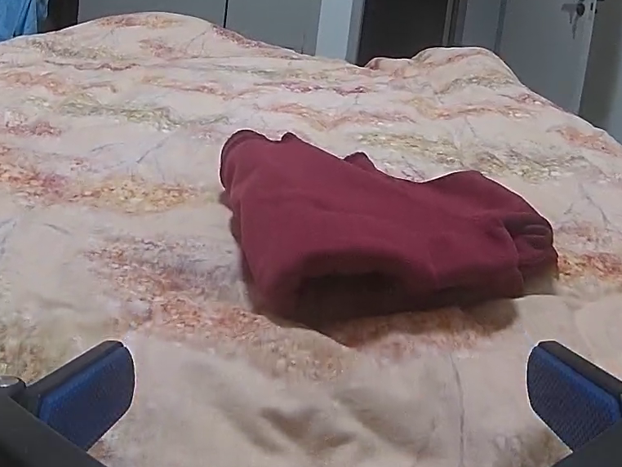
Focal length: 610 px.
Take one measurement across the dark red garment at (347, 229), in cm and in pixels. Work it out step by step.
Physical size ≈ 25.3 cm
Edges: (232, 221), (553, 246)
Size in the image = √((553 − 232)² + (246 − 221)²) = 322 px
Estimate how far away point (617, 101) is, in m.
2.63
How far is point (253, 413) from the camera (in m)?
0.29
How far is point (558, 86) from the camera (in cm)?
255.8
